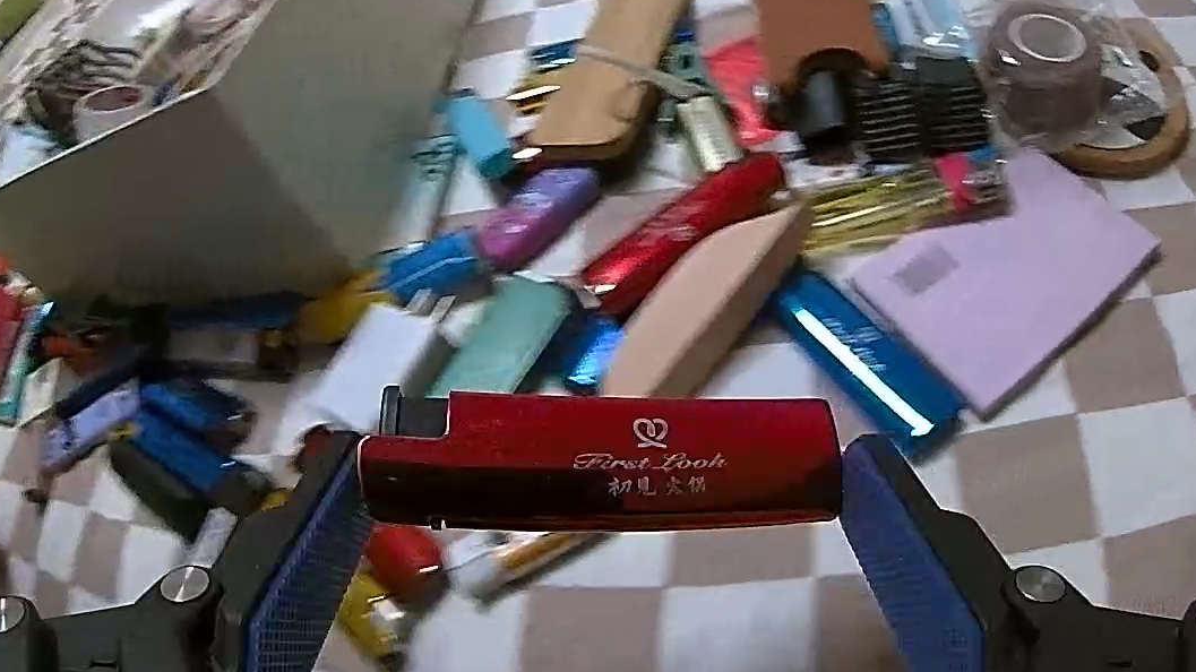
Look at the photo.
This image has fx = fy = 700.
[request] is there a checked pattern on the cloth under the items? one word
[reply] Yes
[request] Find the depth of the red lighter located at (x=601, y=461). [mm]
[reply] 106
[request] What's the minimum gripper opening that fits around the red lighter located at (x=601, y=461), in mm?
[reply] 22
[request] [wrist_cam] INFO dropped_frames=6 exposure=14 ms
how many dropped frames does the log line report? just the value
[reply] 6 frames
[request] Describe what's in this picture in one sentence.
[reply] A gripper with blue pads holds a red "First Look" lighter above a checked cloth cluttered with small colourful items, a roll of tape and an open box.
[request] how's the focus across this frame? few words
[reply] Sharp up close, blurry background
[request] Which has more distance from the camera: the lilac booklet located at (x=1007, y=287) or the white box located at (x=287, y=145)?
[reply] white box
